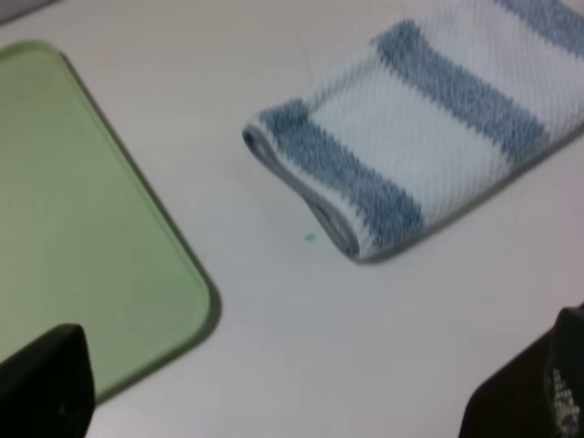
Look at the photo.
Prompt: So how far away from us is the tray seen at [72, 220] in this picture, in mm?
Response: Around 458 millimeters.

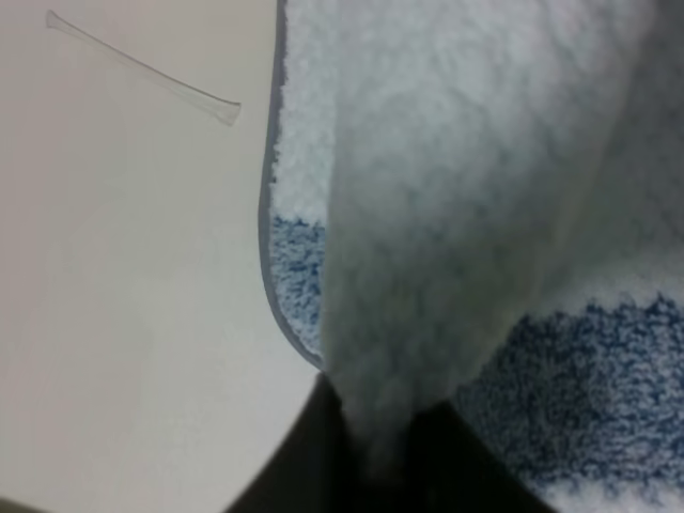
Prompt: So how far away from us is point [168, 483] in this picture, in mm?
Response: Around 269 millimeters.

